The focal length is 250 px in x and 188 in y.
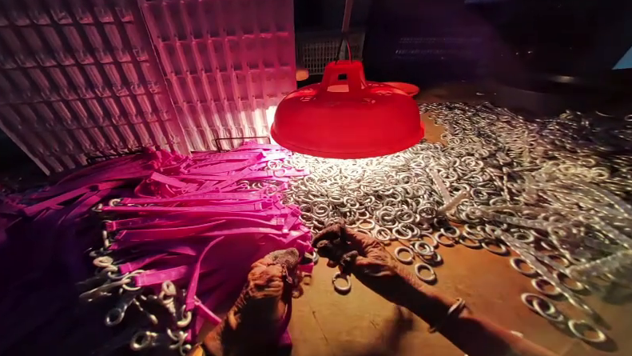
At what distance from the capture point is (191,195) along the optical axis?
0.463 metres

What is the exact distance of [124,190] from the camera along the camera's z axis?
549mm

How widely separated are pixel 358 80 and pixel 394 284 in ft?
1.175

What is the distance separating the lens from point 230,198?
1.553 feet

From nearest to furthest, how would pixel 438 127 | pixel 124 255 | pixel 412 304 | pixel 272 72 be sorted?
pixel 412 304
pixel 124 255
pixel 272 72
pixel 438 127

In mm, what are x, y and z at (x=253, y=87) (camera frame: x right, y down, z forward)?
(-140, -273, 516)

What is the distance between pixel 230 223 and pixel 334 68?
37.5 centimetres

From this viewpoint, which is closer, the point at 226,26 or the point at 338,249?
the point at 338,249

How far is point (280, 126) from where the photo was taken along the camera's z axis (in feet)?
1.374

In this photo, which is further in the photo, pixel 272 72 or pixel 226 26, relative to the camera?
pixel 272 72

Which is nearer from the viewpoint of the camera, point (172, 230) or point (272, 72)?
point (172, 230)

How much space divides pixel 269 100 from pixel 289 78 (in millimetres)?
82

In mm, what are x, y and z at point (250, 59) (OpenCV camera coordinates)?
(-133, -331, 463)

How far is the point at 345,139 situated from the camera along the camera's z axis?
37.4cm

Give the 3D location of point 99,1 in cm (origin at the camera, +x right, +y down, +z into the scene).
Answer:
(-36.3, -39.5, 30.3)

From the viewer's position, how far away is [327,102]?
377 millimetres

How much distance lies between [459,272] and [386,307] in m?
0.138

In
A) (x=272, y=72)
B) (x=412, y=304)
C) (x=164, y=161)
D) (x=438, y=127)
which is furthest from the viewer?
(x=438, y=127)

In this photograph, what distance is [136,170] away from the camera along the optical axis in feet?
1.829

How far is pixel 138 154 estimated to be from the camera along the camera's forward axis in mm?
580

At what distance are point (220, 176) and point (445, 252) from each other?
18.24 inches

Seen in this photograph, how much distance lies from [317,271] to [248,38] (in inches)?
22.73

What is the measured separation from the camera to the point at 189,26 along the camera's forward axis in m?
0.385
